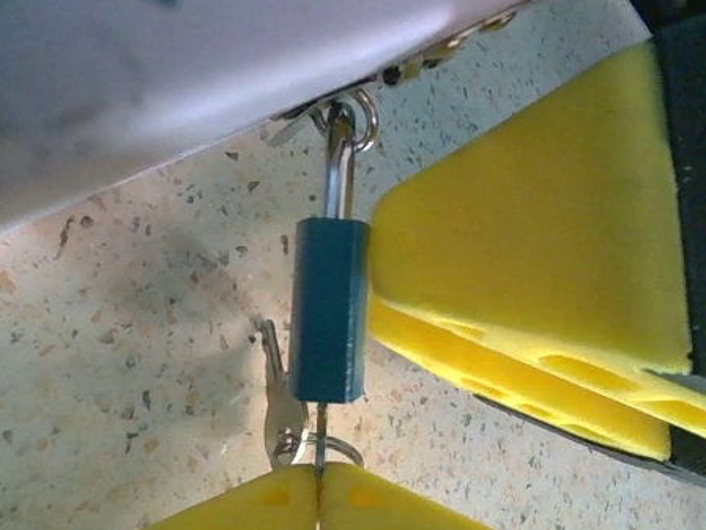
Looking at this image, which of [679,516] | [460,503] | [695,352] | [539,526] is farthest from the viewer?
[679,516]

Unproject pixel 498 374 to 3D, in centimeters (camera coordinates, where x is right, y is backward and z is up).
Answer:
(2.7, -11.7, -2.0)

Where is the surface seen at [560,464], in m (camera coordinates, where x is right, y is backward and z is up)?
(0.070, -0.212, -0.067)

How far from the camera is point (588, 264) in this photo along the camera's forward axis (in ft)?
0.252

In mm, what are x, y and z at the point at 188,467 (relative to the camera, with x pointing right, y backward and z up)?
(-29, -107, -36)

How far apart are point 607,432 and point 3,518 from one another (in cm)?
10.8

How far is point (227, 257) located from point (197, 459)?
0.127 ft

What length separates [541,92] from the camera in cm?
25.8

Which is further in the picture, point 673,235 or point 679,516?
point 679,516

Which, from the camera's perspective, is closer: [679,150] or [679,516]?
[679,150]

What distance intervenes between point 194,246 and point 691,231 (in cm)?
8.1

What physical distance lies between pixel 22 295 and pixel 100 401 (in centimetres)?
2.1

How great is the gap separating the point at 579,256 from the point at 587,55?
0.877 feet

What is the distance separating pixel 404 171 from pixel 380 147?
11 millimetres

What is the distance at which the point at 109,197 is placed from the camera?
105 mm

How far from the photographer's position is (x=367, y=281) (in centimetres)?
9.9

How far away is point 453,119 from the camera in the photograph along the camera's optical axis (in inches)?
7.86

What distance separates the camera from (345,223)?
3.79 inches

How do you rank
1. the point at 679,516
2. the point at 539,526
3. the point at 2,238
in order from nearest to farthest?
the point at 2,238, the point at 539,526, the point at 679,516

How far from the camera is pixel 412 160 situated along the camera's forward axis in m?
0.178

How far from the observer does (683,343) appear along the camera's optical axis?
6.9 centimetres

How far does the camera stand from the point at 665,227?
0.237 ft

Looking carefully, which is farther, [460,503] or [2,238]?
[460,503]
